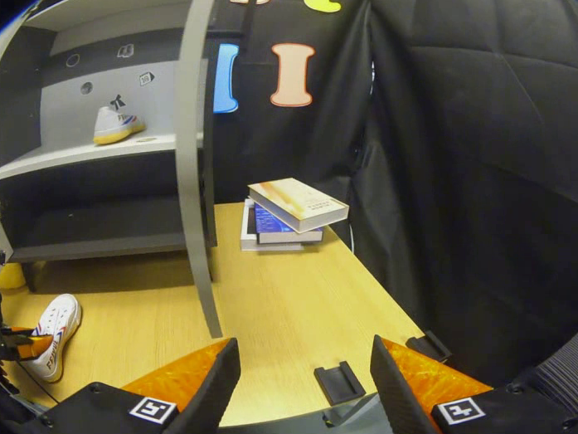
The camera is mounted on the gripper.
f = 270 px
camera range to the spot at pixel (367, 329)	44.1 centimetres
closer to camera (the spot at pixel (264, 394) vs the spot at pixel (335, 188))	the spot at pixel (264, 394)
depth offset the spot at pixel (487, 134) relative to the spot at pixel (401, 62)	-20.0 centimetres
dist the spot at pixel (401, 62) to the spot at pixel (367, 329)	90.4 centimetres
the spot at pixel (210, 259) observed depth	59.5 centimetres
